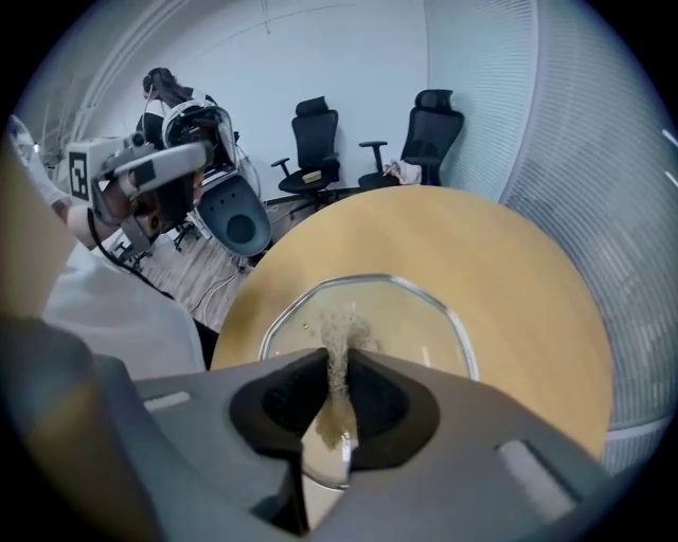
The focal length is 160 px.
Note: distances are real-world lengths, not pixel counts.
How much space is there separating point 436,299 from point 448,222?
244 millimetres

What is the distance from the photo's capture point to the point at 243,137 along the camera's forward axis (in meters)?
1.373

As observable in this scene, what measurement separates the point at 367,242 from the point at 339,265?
0.084 metres

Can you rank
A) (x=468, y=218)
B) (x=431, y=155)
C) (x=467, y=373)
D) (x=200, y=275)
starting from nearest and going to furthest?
(x=467, y=373)
(x=468, y=218)
(x=431, y=155)
(x=200, y=275)

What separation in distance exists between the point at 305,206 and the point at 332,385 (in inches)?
76.12

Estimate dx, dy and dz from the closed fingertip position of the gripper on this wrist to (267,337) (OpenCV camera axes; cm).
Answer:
(-11.0, 5.7, 12.6)

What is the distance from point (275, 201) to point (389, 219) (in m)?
2.098

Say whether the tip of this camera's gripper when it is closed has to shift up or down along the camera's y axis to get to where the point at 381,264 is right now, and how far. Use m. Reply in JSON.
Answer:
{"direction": "up", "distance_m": 0.062}

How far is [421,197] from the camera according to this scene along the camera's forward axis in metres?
0.453

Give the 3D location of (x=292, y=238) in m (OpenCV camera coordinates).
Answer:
(-0.116, -0.073, 0.380)

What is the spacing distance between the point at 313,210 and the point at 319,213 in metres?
1.533

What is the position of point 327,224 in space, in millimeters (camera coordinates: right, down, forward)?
(-32, -111, 399)

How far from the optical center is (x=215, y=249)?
5.464ft

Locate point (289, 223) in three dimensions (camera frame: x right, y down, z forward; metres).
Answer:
(-0.570, -0.507, 1.731)

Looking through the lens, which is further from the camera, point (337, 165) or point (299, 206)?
point (299, 206)

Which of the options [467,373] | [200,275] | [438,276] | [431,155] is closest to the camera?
[467,373]

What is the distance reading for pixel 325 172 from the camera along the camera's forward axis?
140.9cm

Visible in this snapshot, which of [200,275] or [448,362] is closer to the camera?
[448,362]

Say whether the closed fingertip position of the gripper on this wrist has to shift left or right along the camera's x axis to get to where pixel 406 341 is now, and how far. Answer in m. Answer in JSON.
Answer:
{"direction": "right", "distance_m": 0.103}

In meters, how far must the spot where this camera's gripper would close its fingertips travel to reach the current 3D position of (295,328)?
0.155

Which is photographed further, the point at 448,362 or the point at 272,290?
the point at 272,290

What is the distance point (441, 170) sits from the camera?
1.122 metres

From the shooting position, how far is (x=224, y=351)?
8.72 inches

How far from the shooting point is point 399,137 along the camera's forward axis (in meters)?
1.369

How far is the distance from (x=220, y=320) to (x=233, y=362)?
1219 millimetres

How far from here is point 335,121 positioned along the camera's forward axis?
120.1cm

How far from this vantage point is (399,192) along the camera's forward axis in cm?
47.9
